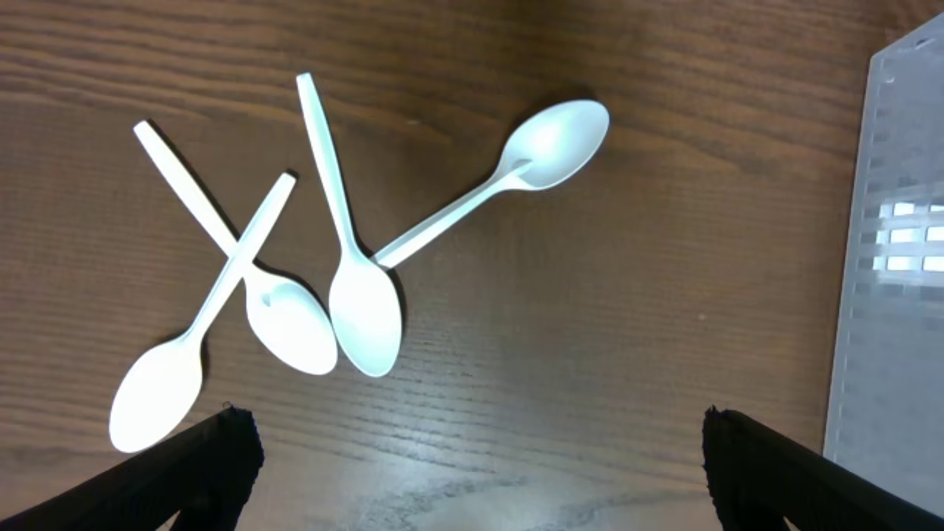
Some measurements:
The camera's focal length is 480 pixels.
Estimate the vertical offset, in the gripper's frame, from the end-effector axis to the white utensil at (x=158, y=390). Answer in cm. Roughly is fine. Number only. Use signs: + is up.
-10
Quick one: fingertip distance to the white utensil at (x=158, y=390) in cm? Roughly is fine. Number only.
24
